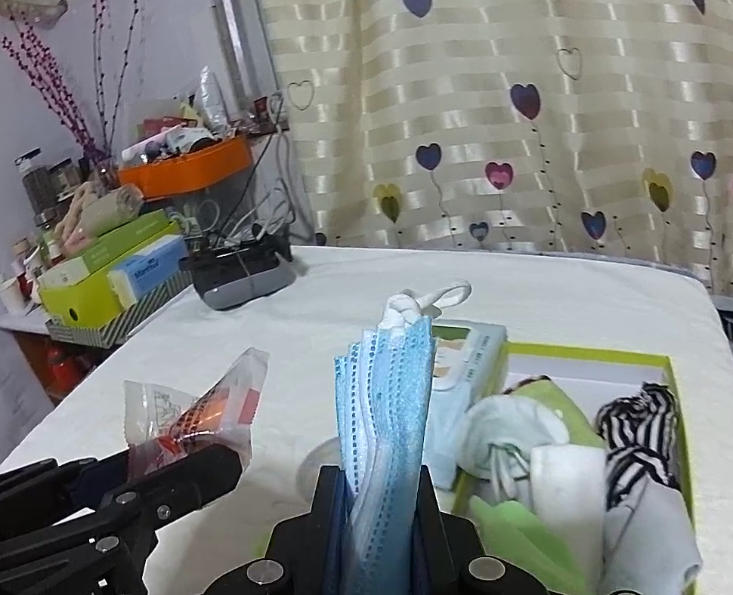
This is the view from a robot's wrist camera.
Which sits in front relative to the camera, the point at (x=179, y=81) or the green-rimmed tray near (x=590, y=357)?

green-rimmed tray near (x=590, y=357)

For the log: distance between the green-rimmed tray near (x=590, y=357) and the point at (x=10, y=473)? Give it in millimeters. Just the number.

413

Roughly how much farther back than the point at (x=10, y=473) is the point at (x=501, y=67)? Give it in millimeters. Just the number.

549

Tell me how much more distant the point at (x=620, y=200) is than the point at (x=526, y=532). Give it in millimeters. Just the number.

474

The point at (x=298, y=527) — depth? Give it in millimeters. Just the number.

88

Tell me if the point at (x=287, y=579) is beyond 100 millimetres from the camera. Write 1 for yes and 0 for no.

0

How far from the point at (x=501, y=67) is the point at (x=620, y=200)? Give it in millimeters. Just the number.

295

